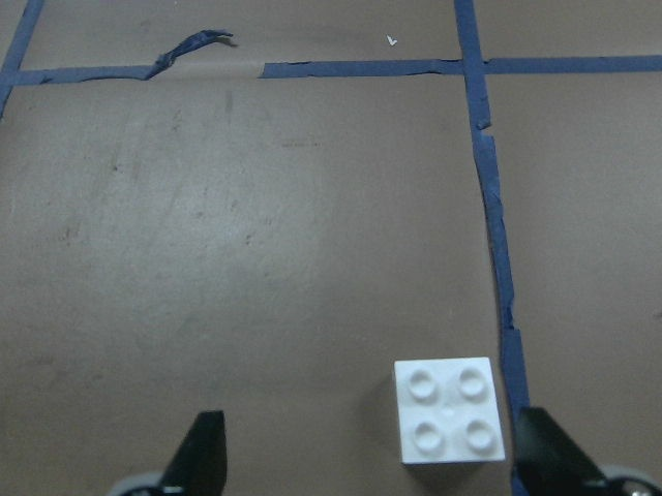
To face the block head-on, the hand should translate 2.5 cm to the right and 1.0 cm up.
